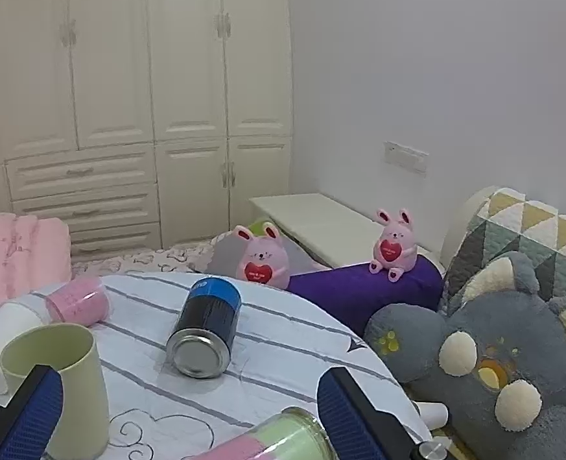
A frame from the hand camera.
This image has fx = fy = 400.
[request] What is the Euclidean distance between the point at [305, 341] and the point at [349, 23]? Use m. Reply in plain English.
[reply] It's about 1.6 m.
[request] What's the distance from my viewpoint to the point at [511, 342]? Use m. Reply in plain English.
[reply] Looks like 0.7 m.
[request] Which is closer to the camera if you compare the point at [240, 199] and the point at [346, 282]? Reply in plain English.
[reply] The point at [346, 282] is nearer the lens.
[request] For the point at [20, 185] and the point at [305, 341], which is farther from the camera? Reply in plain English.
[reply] My answer is the point at [20, 185].
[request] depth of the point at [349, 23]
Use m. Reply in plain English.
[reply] Depth: 1.6 m.
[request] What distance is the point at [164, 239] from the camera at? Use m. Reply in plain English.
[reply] About 2.1 m from the camera.
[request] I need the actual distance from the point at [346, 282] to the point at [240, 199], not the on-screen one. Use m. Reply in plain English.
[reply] approx 1.4 m
